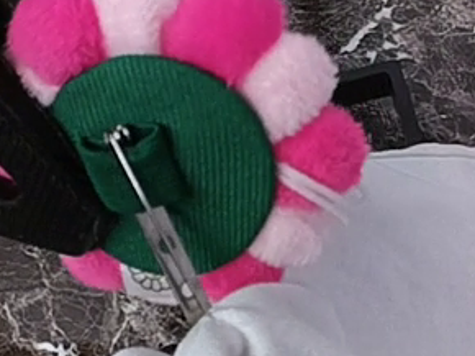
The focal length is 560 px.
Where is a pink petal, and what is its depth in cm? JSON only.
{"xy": [228, 18], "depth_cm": 7.8}
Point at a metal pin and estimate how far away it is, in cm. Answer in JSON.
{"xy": [156, 223], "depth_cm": 9.3}
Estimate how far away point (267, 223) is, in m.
0.096
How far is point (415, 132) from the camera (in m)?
0.241
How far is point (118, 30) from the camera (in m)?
0.079
